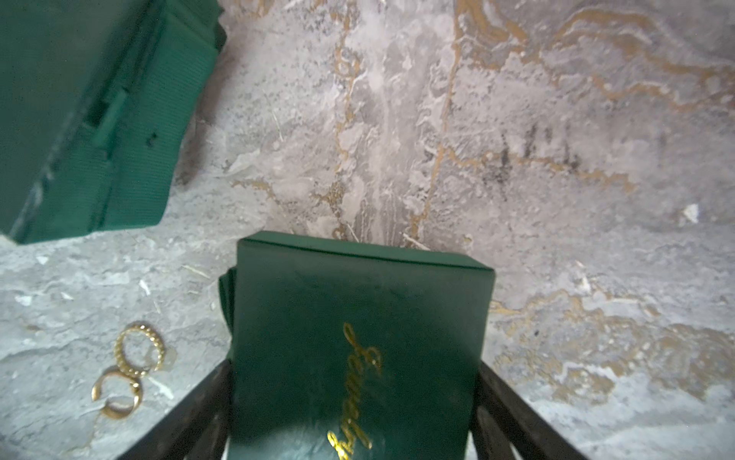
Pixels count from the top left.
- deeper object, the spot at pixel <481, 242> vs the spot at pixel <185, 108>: spot at pixel <481, 242>
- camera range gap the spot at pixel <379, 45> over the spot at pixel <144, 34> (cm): 3.1
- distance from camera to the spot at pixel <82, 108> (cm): 6.8
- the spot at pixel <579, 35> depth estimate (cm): 9.5
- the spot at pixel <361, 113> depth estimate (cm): 10.0
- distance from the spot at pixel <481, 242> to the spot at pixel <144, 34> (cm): 12.4
